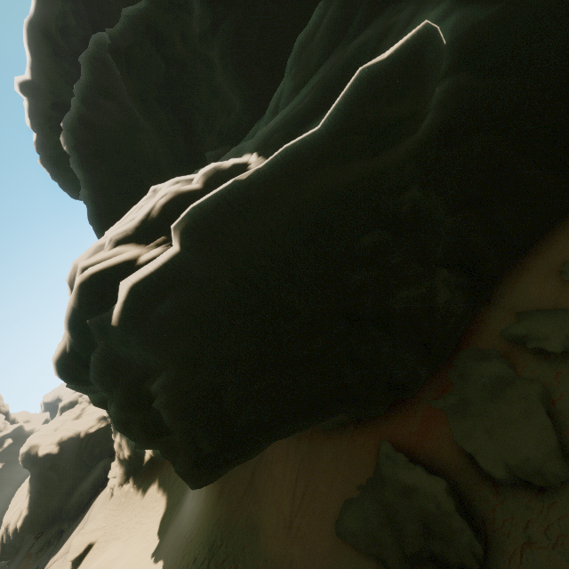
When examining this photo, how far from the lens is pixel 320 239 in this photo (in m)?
5.80

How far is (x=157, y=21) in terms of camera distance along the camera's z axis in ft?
64.1

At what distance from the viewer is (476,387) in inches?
292

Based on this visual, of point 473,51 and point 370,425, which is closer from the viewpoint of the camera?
point 473,51

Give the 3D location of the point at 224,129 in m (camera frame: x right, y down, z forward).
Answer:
(-4.31, -11.15, 20.45)

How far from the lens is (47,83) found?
3712cm

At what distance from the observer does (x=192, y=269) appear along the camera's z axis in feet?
19.0

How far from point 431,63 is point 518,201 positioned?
16.6ft

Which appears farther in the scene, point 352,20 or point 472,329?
point 352,20

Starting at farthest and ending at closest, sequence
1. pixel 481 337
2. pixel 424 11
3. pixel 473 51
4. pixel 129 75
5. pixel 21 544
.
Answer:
pixel 21 544
pixel 129 75
pixel 481 337
pixel 424 11
pixel 473 51

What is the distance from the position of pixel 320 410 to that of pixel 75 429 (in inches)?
1944

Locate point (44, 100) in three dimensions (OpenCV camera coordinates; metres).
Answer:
(-32.44, -24.88, 38.38)

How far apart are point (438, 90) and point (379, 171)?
5.66ft

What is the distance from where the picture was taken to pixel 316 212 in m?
5.64

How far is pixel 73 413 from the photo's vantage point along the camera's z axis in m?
43.8

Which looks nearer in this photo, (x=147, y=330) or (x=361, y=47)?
(x=147, y=330)

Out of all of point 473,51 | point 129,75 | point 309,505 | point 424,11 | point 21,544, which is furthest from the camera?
point 21,544

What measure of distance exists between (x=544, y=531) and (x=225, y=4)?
2650 centimetres

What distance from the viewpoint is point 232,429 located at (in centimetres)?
668

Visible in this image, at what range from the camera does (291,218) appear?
18.1 ft

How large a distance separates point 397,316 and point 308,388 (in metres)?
2.78

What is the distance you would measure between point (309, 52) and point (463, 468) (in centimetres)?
1417

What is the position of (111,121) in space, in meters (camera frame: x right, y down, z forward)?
(-12.68, -11.96, 20.86)
